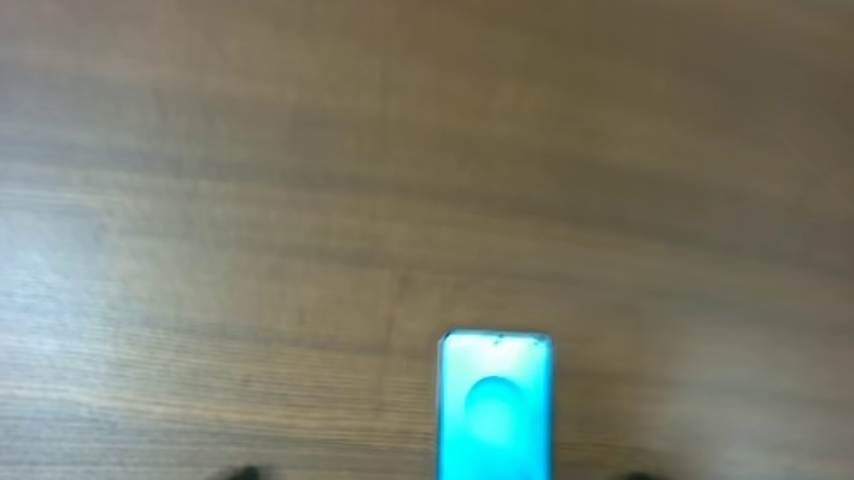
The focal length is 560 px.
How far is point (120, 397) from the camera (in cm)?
29.1
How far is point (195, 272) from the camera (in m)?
0.309
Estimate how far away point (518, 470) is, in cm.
33.0
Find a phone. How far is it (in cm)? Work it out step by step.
Position in the image: (494, 392)
Endpoints: (435, 457), (550, 460)
Span in the image = √((550 - 435)² + (460 - 457)²) = 115 px
Real span ≈ 7.1 cm
Depth = focal length × real span / span in the image = 560 × 7.1 / 115 = 34.6 cm
